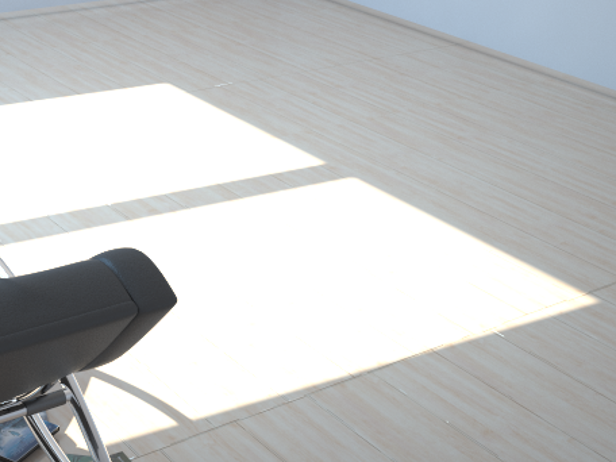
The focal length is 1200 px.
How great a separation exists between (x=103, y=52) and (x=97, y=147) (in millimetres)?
1429

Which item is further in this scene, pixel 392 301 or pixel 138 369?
pixel 392 301

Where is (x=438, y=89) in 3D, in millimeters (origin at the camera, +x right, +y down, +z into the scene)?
(658, -720, 6173)

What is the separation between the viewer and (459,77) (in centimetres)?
639

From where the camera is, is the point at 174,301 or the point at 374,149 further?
the point at 374,149

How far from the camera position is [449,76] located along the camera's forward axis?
640 centimetres

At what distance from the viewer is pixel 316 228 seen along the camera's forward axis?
451cm

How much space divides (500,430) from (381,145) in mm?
2165

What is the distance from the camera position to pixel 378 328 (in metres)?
3.87

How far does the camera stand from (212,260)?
13.8 feet

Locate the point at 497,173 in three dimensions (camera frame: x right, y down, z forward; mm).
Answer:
(792, -247, 5176)

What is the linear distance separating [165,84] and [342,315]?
7.79 feet

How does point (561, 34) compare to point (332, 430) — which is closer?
point (332, 430)

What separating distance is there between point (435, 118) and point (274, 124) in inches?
31.4

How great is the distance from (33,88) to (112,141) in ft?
2.62

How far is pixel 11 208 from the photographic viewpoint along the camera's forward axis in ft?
14.5

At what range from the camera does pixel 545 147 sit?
18.1 feet

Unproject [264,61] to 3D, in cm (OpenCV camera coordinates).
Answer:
(-23, -91, 640)

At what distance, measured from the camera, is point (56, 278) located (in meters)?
1.95

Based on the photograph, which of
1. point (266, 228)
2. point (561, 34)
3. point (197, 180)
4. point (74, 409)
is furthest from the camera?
point (561, 34)

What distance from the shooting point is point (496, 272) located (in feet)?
14.1

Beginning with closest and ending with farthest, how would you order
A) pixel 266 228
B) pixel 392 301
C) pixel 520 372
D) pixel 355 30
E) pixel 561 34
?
pixel 520 372
pixel 392 301
pixel 266 228
pixel 561 34
pixel 355 30

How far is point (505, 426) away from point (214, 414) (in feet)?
2.63
